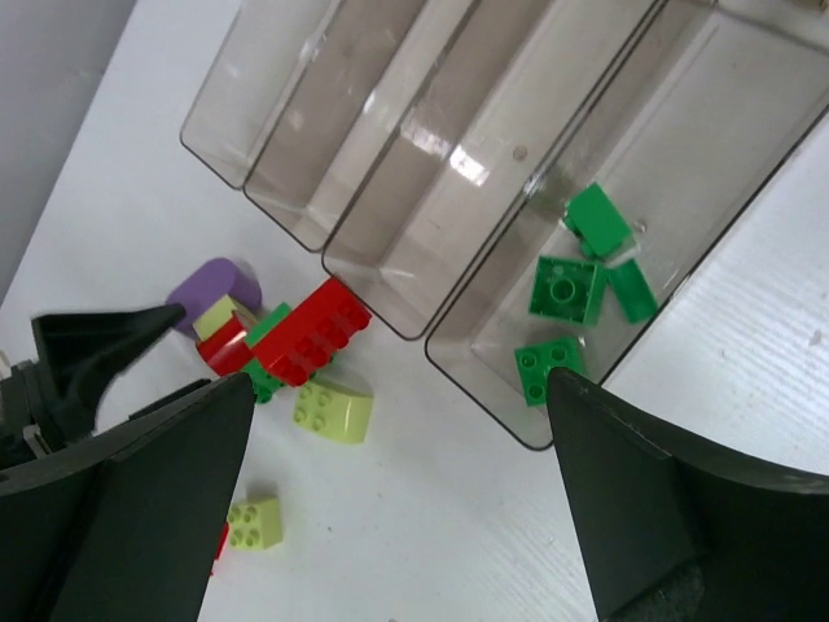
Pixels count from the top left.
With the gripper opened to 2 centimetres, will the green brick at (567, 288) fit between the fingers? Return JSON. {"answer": false}
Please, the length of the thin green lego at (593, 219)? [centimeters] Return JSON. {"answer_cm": 3.3}
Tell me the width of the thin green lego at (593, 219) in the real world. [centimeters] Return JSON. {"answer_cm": 2.1}
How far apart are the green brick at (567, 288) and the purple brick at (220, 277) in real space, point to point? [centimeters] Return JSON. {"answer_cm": 23.4}
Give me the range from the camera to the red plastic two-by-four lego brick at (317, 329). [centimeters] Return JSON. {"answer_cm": 30.1}
